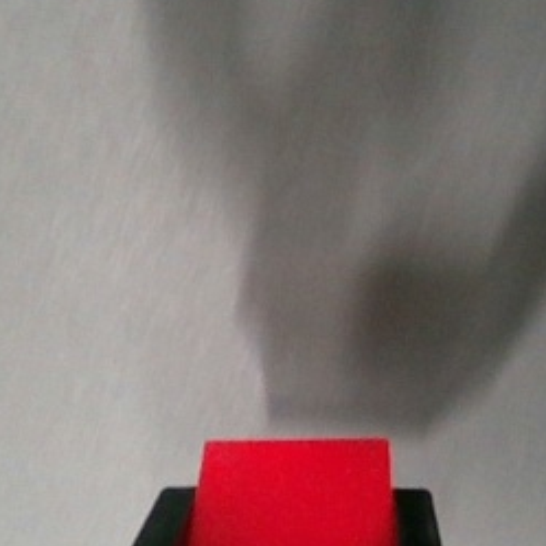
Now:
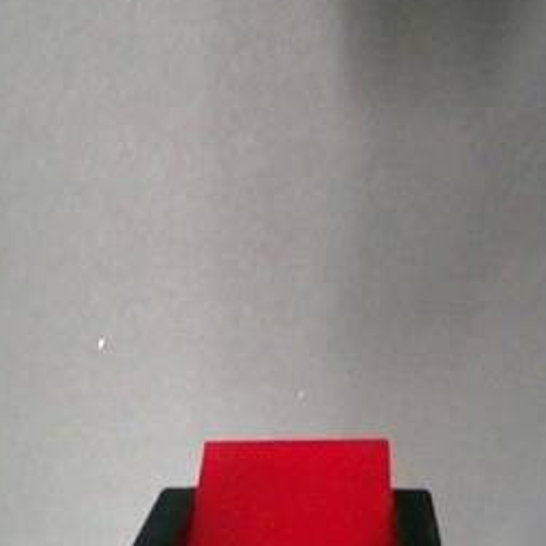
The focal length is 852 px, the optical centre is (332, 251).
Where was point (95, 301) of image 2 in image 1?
out of view
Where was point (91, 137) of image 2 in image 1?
out of view
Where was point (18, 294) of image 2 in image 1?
out of view
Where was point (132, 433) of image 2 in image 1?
out of view
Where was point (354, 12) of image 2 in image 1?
out of view
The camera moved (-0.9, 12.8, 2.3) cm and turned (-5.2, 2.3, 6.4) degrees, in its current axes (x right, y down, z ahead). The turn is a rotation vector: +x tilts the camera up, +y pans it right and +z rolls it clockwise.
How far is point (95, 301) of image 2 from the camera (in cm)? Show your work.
In image 1: out of view, so can't triangulate
Estimated depth ≈ 27.1 cm
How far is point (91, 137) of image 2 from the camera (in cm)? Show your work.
In image 1: out of view, so can't triangulate
Estimated depth ≈ 23.1 cm
